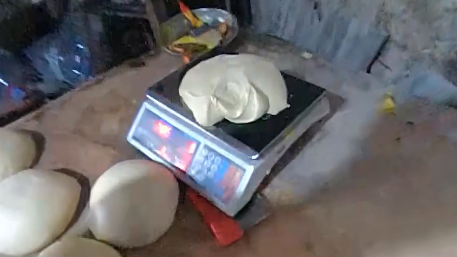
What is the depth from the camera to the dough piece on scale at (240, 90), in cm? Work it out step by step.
Edge pixels: (179, 94), (285, 84)
Actual size parallel to the image plane ~ 21.4 cm
Apparent size = sqrt((285 - 179)**2 + (94 - 84)**2) = 106 px
Focal length ~ 350 px
Depth = focal length * actual size / apparent size = 350 * 21.4 / 106 = 70.7 cm
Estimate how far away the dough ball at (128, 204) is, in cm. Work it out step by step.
Edge pixels: (89, 203), (178, 203)
Actual size parallel to the image plane ~ 16.4 cm
Apparent size = 178 - 89 = 89 px
Depth = focal length * actual size / apparent size = 350 * 16.4 / 89 = 64.5 cm
